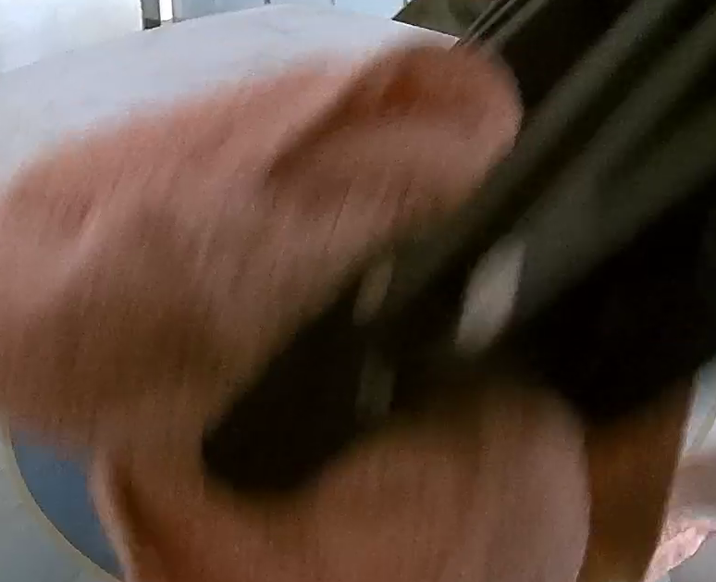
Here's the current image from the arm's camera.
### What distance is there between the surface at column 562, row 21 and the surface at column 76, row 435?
11.0 cm.

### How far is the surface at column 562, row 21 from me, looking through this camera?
11.6 cm.

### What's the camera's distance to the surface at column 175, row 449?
10.3 cm.

